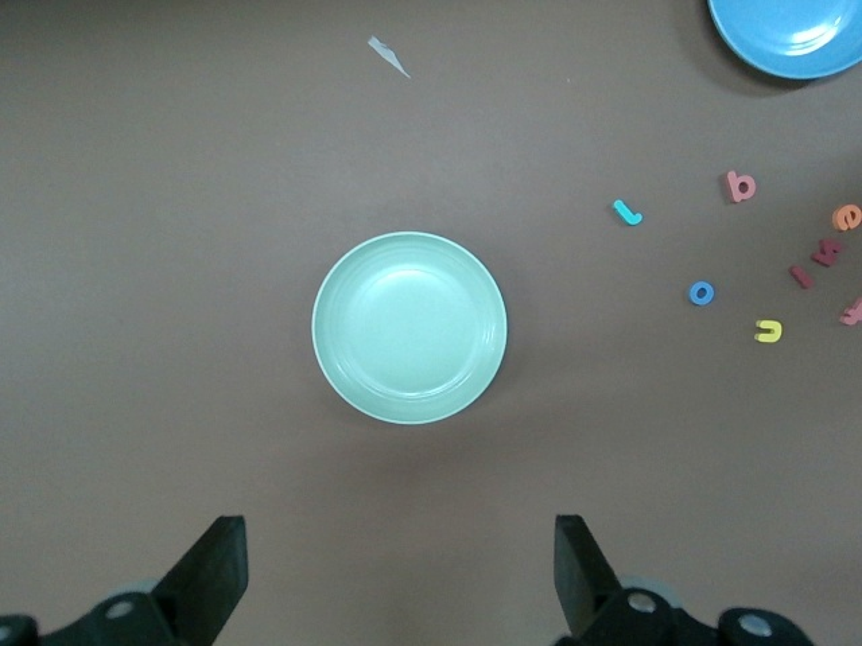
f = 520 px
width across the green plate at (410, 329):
0.198 m
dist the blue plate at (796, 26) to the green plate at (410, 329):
0.490 m
